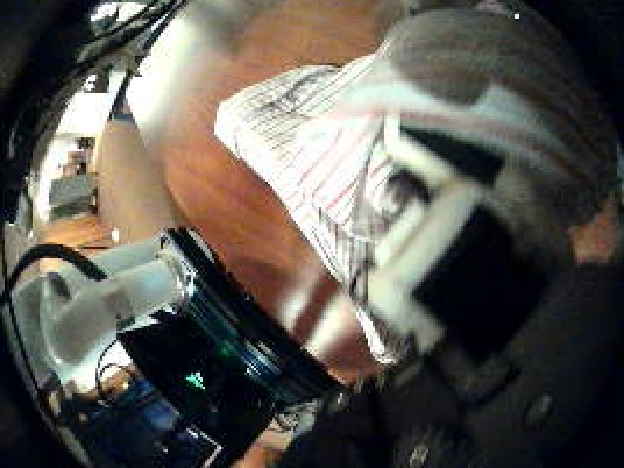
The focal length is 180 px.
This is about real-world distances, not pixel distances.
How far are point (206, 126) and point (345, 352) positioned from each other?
11.37 inches

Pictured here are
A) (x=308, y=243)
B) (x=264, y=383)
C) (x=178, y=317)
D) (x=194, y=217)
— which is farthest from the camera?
(x=178, y=317)

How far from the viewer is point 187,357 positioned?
32.0cm

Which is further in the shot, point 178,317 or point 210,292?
point 178,317

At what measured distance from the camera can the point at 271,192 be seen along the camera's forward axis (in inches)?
5.91

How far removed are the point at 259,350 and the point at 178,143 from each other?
357mm

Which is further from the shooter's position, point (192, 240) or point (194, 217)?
point (192, 240)

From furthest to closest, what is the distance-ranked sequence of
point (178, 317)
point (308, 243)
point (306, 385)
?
1. point (178, 317)
2. point (306, 385)
3. point (308, 243)

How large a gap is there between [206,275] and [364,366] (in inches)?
11.70

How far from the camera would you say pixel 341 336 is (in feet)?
0.51

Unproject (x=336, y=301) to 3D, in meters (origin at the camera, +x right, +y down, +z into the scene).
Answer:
(0.022, 0.060, 0.150)

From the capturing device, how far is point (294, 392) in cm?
27.8

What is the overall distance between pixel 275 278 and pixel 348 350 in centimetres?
10.5

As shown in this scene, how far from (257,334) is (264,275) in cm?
17.8

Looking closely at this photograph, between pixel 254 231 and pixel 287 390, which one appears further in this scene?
pixel 287 390

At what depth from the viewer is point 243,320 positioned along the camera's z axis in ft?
0.92

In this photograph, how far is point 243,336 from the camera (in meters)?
0.28

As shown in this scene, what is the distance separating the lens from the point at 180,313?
0.33 m

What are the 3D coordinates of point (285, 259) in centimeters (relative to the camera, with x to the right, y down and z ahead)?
(-2.5, 2.3, 15.9)

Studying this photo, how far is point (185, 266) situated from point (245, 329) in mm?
163

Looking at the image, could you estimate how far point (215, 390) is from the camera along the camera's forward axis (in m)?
0.25

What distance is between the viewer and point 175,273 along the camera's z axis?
28.7 cm

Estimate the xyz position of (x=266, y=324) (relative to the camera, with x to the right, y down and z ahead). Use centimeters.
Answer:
(-8.7, 17.2, 30.4)
